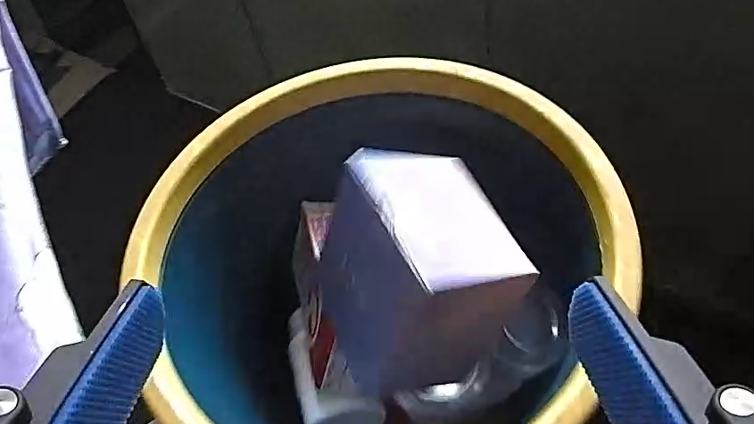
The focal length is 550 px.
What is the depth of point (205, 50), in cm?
102.8
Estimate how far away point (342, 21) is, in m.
0.749
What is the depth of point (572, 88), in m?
0.604
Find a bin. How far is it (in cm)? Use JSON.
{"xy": [213, 233], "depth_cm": 29.4}
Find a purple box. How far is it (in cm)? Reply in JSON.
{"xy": [421, 273], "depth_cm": 21.4}
